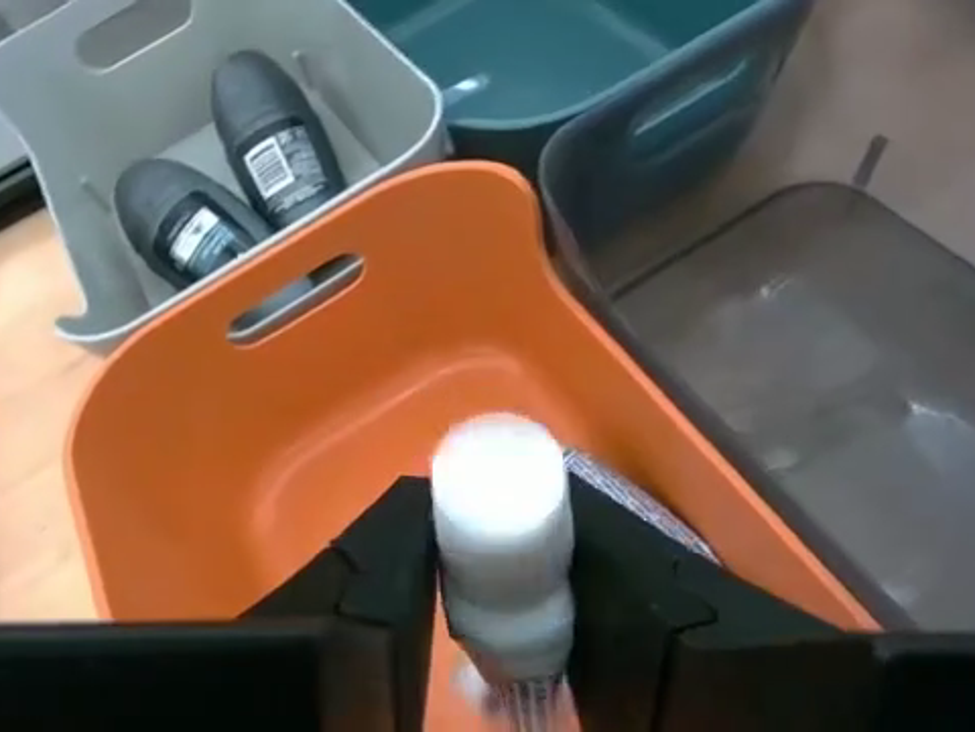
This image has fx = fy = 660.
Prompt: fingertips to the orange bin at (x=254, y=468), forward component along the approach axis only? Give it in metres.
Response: About 0.103 metres, forward only.

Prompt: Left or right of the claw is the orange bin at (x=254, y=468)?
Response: For the orange bin at (x=254, y=468), it's left.

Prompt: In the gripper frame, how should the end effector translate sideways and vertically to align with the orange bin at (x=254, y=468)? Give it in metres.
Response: It's 0.067 metres to the left and 0.052 metres down in the gripper's frame.

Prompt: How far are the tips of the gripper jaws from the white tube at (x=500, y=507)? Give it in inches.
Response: The gap is 1.3 inches.

